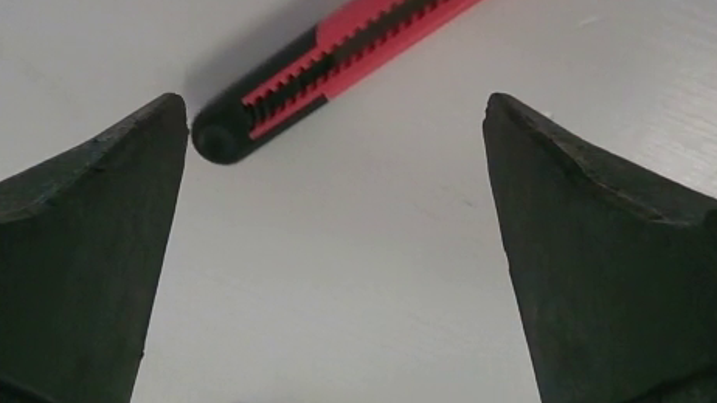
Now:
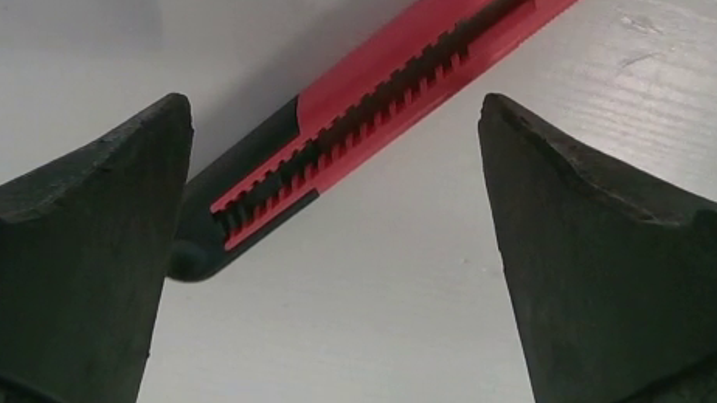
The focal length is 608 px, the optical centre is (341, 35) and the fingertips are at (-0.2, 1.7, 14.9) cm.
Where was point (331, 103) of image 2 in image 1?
[342, 23]
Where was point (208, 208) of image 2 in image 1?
[240, 100]
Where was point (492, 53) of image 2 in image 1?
out of view
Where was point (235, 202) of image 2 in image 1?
[262, 98]
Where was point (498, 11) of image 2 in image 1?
out of view
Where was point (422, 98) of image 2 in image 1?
[413, 28]
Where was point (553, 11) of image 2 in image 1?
out of view
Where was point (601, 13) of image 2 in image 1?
out of view
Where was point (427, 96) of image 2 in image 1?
[416, 27]
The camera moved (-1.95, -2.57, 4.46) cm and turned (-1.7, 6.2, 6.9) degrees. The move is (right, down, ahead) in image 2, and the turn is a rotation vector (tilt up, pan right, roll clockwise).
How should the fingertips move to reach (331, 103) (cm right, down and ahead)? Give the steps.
Same point in image 1: (342, 23)
Lens distortion: small
Without the rotation = (342, 23) rotated by (1.7, -6.2, -6.9) degrees = (274, 9)
Shift in y = 9 - 103 = -94 px
Pixels from centre = 9 - 35 = -26 px
Depth = (focal length × move down - pixels from centre × move ahead) / shift = (608 × (-2.57) - (-26) × 4.46) / (-94) = (-1562.56 - (-115.96)) / (-94) = -1446.6 / (-94) = 15.4 cm
Right of the camera = (x - centre x) × depth / focal length = (331 - 341) × 15.4 / 608 = -0.3 cm
Down from the camera = (y - centre y) × depth / focal length = (103 - 35) × 15.4 / 608 = 1.7 cm
Offset = (right, down, depth) - fingertips = (-0.3, 1.7, 15.4) - (-0.2, 1.7, 14.9) = (-0.1, 0.0, 0.5) cm
Would the fingertips close on that exact spot? yes
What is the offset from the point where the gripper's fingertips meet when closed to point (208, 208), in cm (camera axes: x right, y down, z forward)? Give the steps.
Same point in image 1: (240, 100)
Lens distortion: small
Without the rotation = (240, 100) rotated by (1.7, -6.2, -6.9) degrees = (179, 99)
Shift in y = 99 - 208 = -109 px
Pixels from centre = 99 - 35 = 64 px
Depth = (focal length × move down - pixels from centre × move ahead) / shift = (608 × (-2.57) - 64 × 4.46) / (-109) = (-1562.56 - 285.44) / (-109) = -1848 / (-109) = 17.0 cm
Right of the camera = (x - centre x) × depth / focal length = (208 - 341) × 17.0 / 608 = -3.7 cm
Down from the camera = (y - centre y) × depth / focal length = (208 - 35) × 17.0 / 608 = 4.8 cm
Offset = (right, down, depth) - fingertips = (-3.7, 4.8, 17.0) - (-0.2, 1.7, 14.9) = (-3.5, 3.1, 2.1) cm
Would the fingertips close on that exact spot? no
